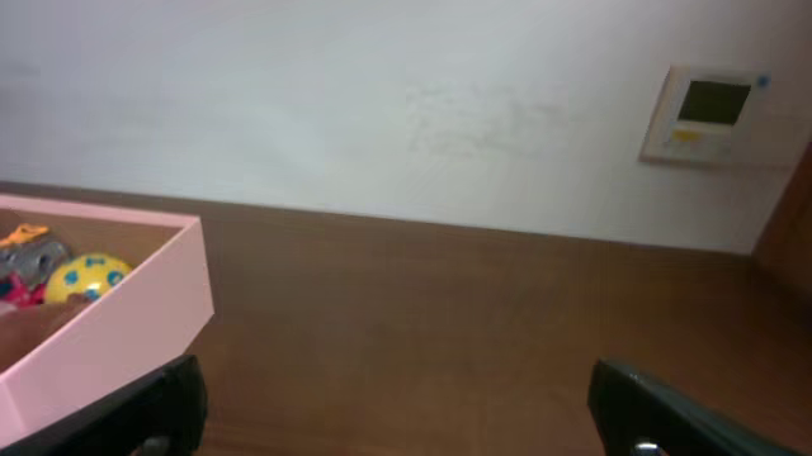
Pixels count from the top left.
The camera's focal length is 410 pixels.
[request] how far from the yellow ball at column 94, row 271 are the gripper tips right now
[reply] approx. 34.5 centimetres
